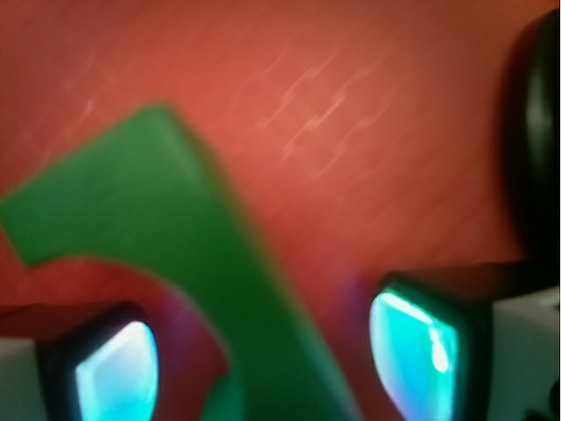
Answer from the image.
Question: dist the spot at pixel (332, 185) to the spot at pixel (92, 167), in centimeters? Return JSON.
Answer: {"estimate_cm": 5.4}

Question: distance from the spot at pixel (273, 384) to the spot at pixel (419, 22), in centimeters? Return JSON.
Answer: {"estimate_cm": 8.9}

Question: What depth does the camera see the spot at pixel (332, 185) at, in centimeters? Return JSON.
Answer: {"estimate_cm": 6.3}

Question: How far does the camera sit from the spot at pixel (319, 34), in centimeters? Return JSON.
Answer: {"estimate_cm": 6.2}

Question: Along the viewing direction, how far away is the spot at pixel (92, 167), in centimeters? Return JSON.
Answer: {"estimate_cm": 6.4}

